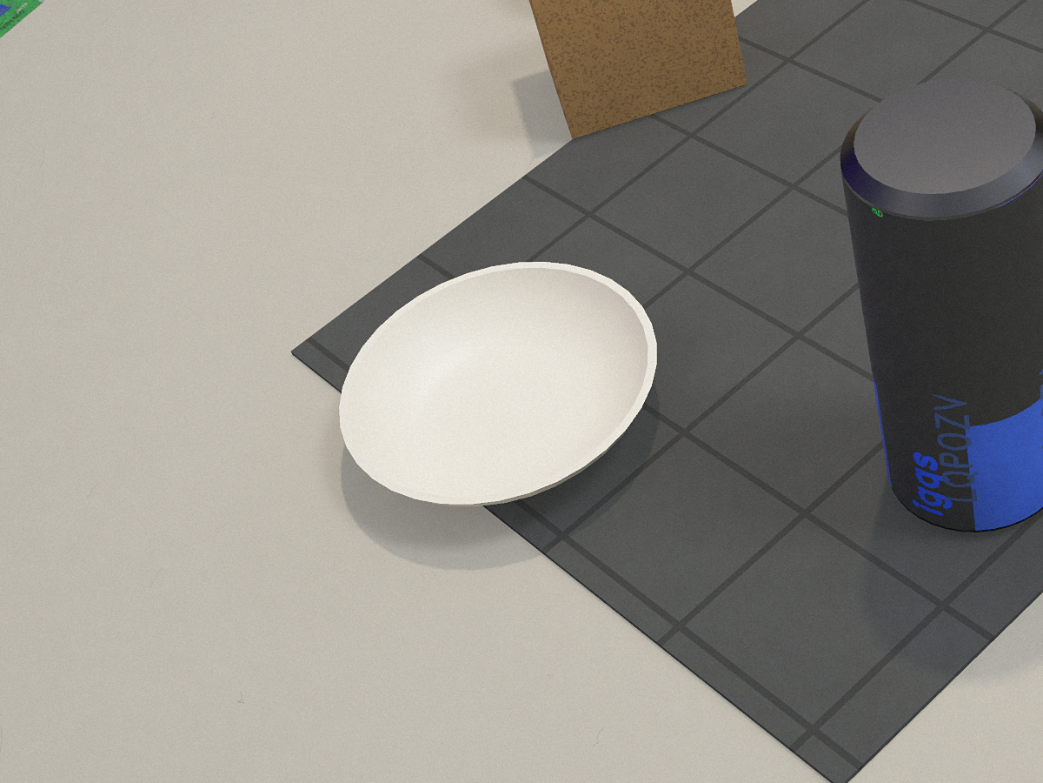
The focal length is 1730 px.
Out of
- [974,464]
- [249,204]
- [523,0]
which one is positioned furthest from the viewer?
[523,0]

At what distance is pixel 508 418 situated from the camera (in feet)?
1.94

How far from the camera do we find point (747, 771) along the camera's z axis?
0.48 m

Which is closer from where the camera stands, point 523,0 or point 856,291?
point 856,291

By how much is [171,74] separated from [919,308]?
0.46 meters

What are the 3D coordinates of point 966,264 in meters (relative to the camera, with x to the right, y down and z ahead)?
(0.112, -0.032, 0.435)

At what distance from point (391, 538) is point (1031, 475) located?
207 millimetres

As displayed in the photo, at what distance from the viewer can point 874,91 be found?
0.67 metres

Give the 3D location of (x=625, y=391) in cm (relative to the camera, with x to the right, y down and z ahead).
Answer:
(3.5, 0.0, 57.8)

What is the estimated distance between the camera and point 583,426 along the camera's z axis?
581 mm

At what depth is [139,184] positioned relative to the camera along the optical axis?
29.64 inches

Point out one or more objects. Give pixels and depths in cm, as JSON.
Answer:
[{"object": "bowl", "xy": [498, 384], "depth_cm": 60.5}]

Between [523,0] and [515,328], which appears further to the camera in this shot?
[523,0]

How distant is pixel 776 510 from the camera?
21.32 inches

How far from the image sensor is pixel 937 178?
428mm

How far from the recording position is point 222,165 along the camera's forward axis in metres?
0.75

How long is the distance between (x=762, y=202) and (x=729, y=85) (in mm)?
71

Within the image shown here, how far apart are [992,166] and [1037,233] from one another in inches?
0.95
